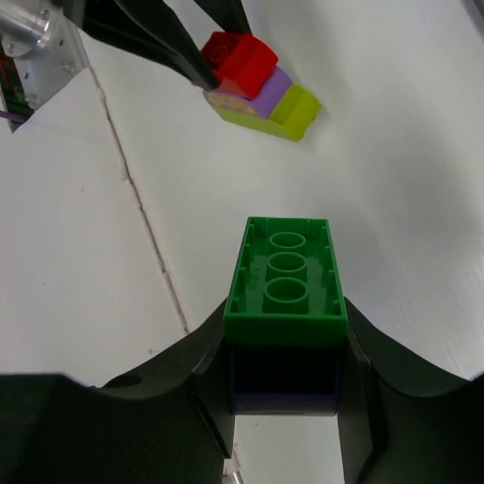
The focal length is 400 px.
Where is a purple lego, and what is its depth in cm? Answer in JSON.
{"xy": [259, 106], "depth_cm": 24.6}
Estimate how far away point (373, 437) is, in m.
0.072
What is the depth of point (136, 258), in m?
0.372
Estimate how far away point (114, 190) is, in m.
0.382
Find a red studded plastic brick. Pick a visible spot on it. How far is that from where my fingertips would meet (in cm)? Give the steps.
Where the fingertips would meet: pixel (285, 304), depth ≈ 14.9 cm
Red studded plastic brick: pixel (241, 61), depth ≈ 23.3 cm
Forward = object depth - fingertip depth = 23.3 - 14.9 = 8.4 cm
Right of the fingertips ≈ -2.7 cm
Down from the fingertips ≈ -13.2 cm
Distance = sqrt(forward^2 + right^2 + down^2) = sqrt(8.4^2 + (-2.7)^2 + (-13.2)^2) = 15.9 cm
